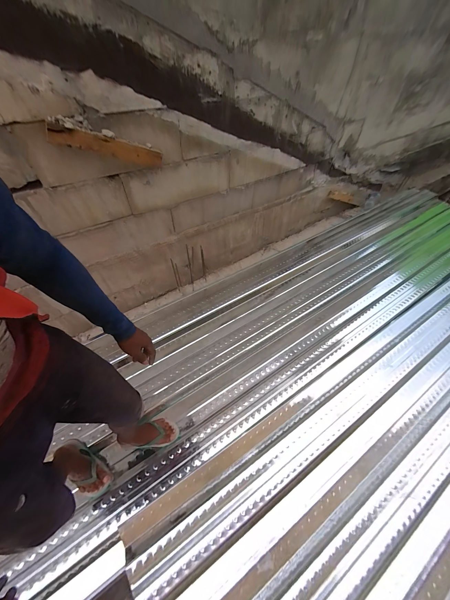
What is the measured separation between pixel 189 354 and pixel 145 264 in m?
0.625

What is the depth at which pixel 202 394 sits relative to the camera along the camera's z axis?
1163 mm

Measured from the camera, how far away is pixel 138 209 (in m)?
1.135

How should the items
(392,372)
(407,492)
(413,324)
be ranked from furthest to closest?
(413,324) → (392,372) → (407,492)

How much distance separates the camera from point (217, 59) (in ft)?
2.869

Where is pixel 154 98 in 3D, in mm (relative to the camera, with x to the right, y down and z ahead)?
(-283, -806, 867)

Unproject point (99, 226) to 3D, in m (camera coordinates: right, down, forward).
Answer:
(-0.628, -0.370, 1.083)

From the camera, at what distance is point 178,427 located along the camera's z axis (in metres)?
1.048

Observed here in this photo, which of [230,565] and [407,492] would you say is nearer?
[230,565]

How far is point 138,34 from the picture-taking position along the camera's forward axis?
2.367 feet

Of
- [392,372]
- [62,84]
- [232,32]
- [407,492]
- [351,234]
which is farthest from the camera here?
[351,234]

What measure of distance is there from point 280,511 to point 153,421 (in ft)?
2.125

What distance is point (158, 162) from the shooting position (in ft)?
3.313

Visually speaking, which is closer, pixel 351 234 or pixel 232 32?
pixel 232 32

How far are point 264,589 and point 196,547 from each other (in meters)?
0.264

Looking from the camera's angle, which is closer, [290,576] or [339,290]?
[290,576]

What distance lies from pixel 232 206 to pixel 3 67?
108.3 centimetres

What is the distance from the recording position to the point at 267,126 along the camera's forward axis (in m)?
1.202

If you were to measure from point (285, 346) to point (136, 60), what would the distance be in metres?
1.452

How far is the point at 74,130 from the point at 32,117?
0.381 ft

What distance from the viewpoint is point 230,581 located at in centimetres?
76.2

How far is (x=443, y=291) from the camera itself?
1586 millimetres

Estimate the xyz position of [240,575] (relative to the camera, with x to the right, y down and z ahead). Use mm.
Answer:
(54, 980, 769)
